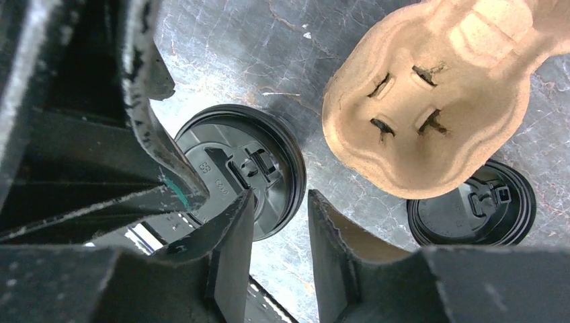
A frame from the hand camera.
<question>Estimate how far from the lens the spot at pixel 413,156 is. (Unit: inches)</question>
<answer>8.4</answer>
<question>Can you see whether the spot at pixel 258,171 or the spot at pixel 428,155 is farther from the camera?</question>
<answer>spot at pixel 428,155</answer>
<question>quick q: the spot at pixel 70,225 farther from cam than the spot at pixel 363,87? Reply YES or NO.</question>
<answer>NO</answer>
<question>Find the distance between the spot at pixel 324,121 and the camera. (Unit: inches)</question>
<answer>7.1</answer>
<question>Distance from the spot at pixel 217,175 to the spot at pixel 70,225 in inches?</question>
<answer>3.3</answer>
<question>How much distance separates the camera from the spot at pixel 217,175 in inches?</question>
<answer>6.7</answer>
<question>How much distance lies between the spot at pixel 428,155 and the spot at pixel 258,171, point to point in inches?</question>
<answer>4.8</answer>
